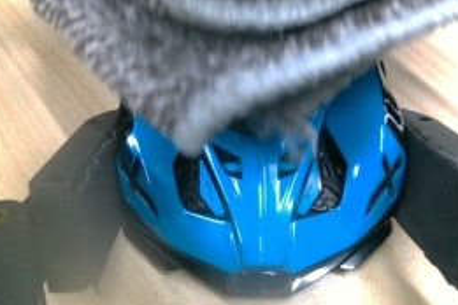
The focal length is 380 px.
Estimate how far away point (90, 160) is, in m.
0.068
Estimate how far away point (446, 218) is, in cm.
6.8
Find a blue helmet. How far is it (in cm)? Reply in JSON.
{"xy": [260, 212], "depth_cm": 7.6}
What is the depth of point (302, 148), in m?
0.073
